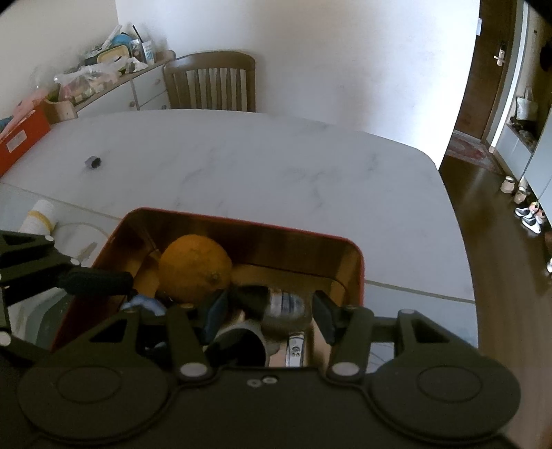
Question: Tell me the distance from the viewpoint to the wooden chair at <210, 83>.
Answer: 0.975 m.

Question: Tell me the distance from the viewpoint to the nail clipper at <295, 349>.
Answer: 0.166 m.

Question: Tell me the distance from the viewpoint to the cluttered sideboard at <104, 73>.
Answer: 0.654 m.

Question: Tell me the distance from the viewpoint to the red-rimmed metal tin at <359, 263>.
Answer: 0.151 m.

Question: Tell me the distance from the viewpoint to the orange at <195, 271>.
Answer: 0.160 m.

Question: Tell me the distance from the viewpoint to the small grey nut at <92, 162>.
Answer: 0.349 m.

